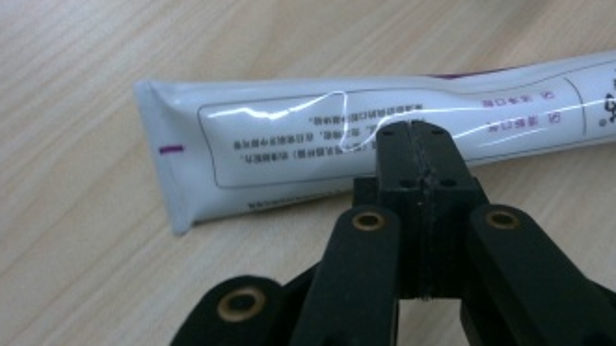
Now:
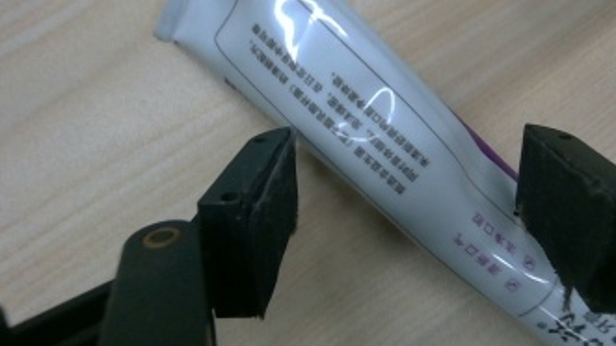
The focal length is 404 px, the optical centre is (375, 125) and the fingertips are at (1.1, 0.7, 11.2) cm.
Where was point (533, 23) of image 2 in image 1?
[490, 10]
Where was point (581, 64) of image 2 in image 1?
[545, 27]
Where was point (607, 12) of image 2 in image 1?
out of view
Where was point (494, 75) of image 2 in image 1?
[472, 54]
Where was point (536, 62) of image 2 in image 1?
[505, 36]
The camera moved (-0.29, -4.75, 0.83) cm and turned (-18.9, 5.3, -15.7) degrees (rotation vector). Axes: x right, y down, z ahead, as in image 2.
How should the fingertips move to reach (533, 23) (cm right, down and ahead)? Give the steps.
Same point in image 1: (490, 10)
Lens distortion: small
With the camera's turn undone = (490, 10) rotated by (18.9, -5.3, 15.7) degrees = (514, -110)
Shift in y = -110 − 23 = -133 px
Pixels from centre = -110 − 125 = -235 px
Depth = (focal length × move down − pixels from centre × move ahead) / shift = (404 × (-4.75) − (-235) × 0.83) / (-133) = (-1919 − (-195.05)) / (-133) = -1723.95 / (-133) = 13.0 cm
Right of the camera = (x − centre x) × depth / focal length = (533 − 375) × 13.0 / 404 = 5.1 cm
Down from the camera = (y − centre y) × depth / focal length = (23 − 125) × 13.0 / 404 = -3.3 cm
Offset = (right, down, depth) − fingertips = (5.1, -3.3, 13.0) − (1.1, 0.7, 11.2) = (4.0, -4.0, 1.8) cm
If I closed now, would that point be between the fingertips? no
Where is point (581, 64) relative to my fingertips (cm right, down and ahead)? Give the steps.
Same point in image 1: (545, 27)
Lens distortion: small
With the camera's turn undone = (545, 27) rotated by (18.9, -5.3, 15.7) degrees = (561, -70)
Shift in y = -70 − 64 = -134 px
Pixels from centre = -70 − 125 = -195 px
Depth = (focal length × move down − pixels from centre × move ahead) / shift = (404 × (-4.75) − (-195) × 0.83) / (-134) = (-1919 − (-161.85)) / (-134) = -1757.15 / (-134) = 13.1 cm
Right of the camera = (x − centre x) × depth / focal length = (581 − 375) × 13.1 / 404 = 6.7 cm
Down from the camera = (y − centre y) × depth / focal length = (64 − 125) × 13.1 / 404 = -2.0 cm
Offset = (right, down, depth) − fingertips = (6.7, -2.0, 13.1) − (1.1, 0.7, 11.2) = (5.6, -2.7, 1.9) cm
If I closed now, would that point be between the fingertips? no
